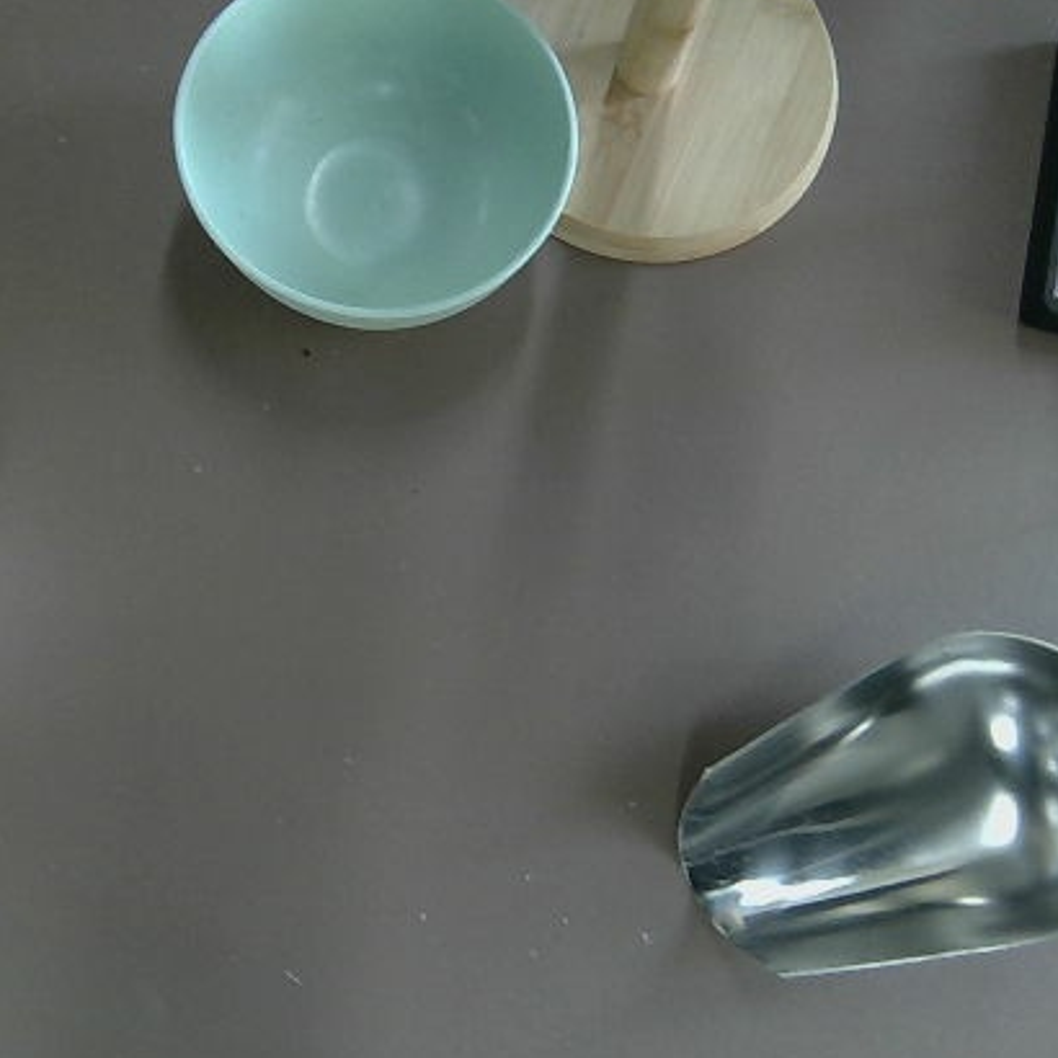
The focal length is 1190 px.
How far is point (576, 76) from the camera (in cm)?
45.6
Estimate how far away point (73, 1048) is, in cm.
38.5
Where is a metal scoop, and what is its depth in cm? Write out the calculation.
Pixel: (953, 803)
Edges: (958, 636), (1003, 945)
Size in the image = √((1003 − 958)² + (945 − 636)²) = 312 px
True size ≈ 9.9 cm
Distance from the camera = focal length × true size / size in the image = 1190 × 9.9 / 312 = 37.8 cm
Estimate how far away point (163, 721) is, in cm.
40.8
